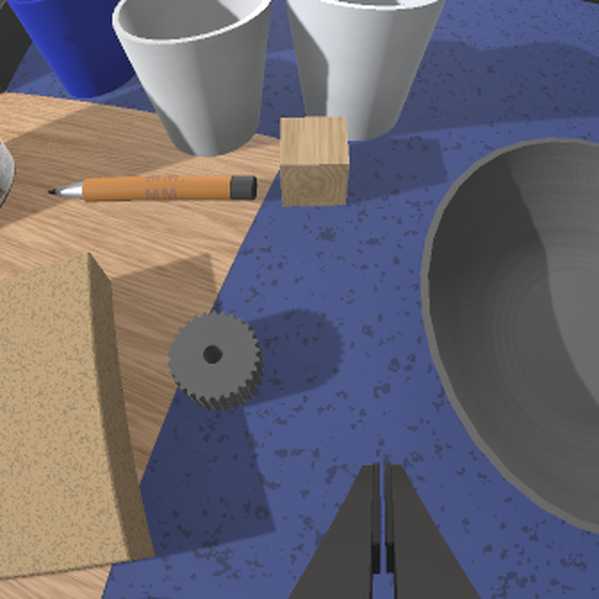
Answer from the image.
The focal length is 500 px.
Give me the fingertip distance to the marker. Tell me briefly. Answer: Distance from the fingertips to the marker: 19.1 cm.
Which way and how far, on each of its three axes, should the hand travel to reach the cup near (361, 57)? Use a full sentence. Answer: Using the gripper's own axes, the move from the fingertips to the cup near (361, 57) is 0.9 cm left, 12.1 cm up and 13.6 cm forward.
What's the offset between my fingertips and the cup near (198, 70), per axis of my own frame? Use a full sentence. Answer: The gripper-frame move from the fingertips to the cup near (198, 70) is 7.8 cm left, 11.5 cm up and 11.7 cm forward.
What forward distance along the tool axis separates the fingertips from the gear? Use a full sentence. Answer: The gear lies ahead of the gripper tips, along the gripper axis, by 8.0 cm.
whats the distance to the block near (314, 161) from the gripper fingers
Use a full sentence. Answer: From the fingertips, the distance to the block near (314, 161) comes to 15.7 cm.
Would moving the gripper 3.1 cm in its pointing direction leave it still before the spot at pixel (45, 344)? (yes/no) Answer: Yes.
